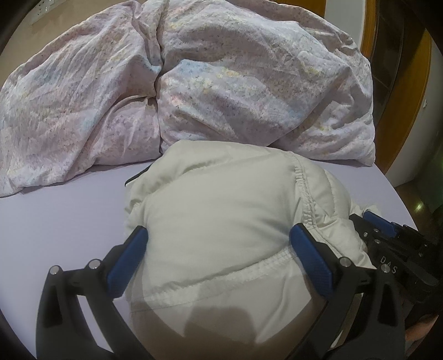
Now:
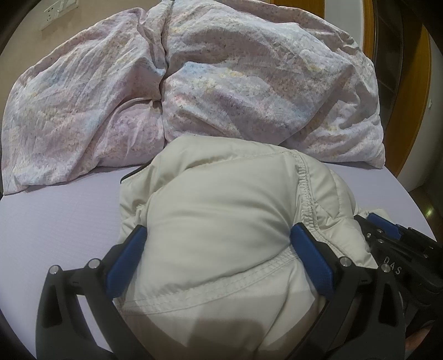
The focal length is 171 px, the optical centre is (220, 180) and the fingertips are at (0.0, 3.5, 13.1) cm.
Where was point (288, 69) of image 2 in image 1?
[285, 70]
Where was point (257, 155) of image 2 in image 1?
[254, 157]
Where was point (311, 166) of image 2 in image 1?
[307, 166]
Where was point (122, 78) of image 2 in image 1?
[117, 76]
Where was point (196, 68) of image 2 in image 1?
[193, 67]
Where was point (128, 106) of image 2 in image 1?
[123, 105]
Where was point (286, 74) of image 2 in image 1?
[283, 76]
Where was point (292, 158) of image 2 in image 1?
[287, 159]
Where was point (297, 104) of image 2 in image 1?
[291, 105]
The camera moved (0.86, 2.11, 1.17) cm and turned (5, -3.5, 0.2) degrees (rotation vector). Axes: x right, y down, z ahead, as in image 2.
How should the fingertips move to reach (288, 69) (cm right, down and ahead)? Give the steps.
In image 1: (285, 70)
Lens distortion: too large to triangulate
Estimated depth ~ 21.9 cm
Right of the camera ~ 11.0 cm
Down from the camera ~ -18.2 cm
From the fingertips = (right, down, depth) - fingertips = (11.0, -18.2, 21.9) - (0.0, 3.5, 13.1) = (11.0, -21.7, 8.8) cm
Between the fingers? no
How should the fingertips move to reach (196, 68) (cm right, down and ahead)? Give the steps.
In image 1: (193, 67)
Lens distortion: large, but it has little effect on this depth
With the camera's turn undone = (193, 67) rotated by (-5, 3.5, -0.2) degrees = (204, 88)
Shift in y = 88 - 68 = 20 px
Pixels from centre = 88 - 180 = -92 px
Depth = (focal length * move down - pixels from centre * move ahead) / shift = (171 * 2.11 - (-92) * 1.17) / 20 = (360.81 - (-107.64)) / 20 = 468.45 / 20 = 23.4 cm
Right of the camera ~ -4.0 cm
Down from the camera ~ -18.3 cm
From the fingertips = (right, down, depth) - fingertips = (-4.0, -18.3, 23.4) - (0.0, 3.5, 13.1) = (-4.0, -21.8, 10.3) cm
Between the fingers? no
